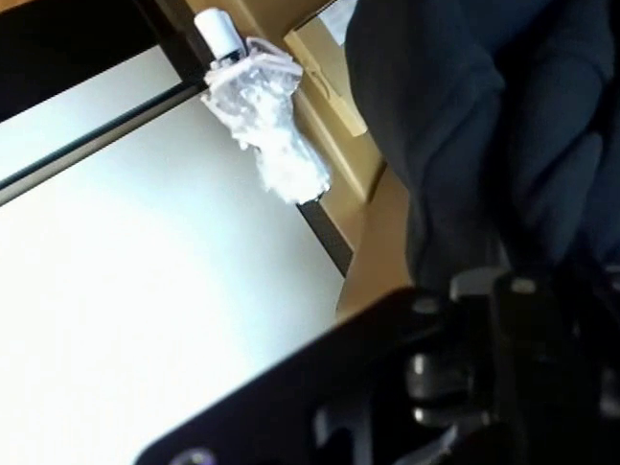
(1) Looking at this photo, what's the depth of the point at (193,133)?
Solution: about 231 centimetres
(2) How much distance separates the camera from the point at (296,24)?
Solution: about 96 centimetres
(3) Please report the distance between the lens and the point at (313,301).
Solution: about 243 centimetres
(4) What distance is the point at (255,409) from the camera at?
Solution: about 10 centimetres
